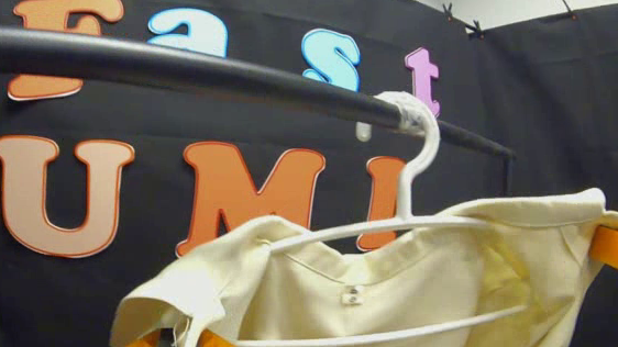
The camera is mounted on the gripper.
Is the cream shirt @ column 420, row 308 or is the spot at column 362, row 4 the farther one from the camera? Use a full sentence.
Measured from the camera, the farther of the cream shirt @ column 420, row 308 and the spot at column 362, row 4 is the spot at column 362, row 4.
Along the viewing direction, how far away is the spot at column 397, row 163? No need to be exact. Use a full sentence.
In this image, the depth of the spot at column 397, row 163 is roughly 92 cm.
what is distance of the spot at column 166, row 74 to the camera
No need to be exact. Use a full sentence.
The spot at column 166, row 74 lies at roughly 10 cm from the camera.
